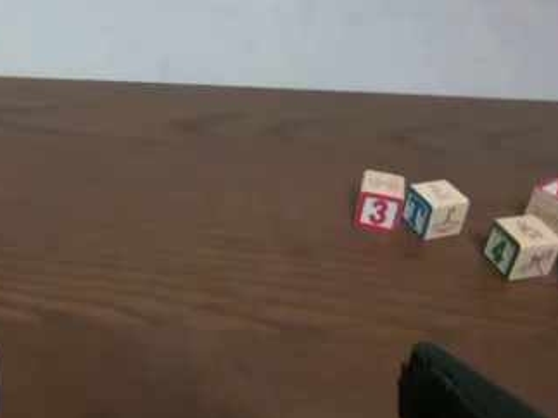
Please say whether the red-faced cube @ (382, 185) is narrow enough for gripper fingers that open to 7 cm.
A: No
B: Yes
B
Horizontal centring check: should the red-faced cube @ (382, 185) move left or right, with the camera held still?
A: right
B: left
B
